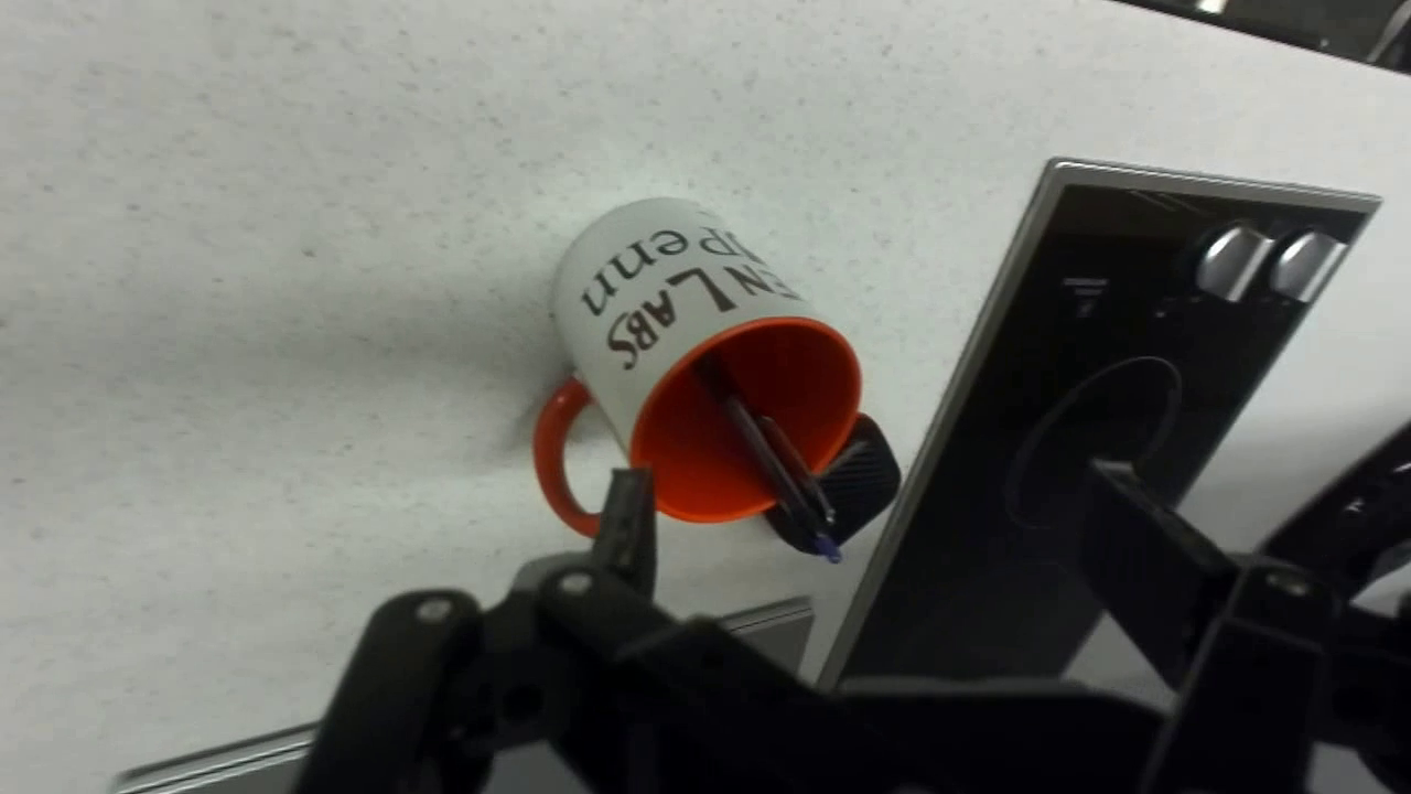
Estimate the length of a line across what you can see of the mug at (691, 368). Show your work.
Real span ≈ 12.1 cm
Endpoints: (673, 198), (709, 522)
Span in pixels = sqrt((709 - 673)^2 + (522 - 198)^2) = 326 px
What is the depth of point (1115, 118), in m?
0.374
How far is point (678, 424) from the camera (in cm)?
29.5
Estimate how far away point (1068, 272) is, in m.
0.419
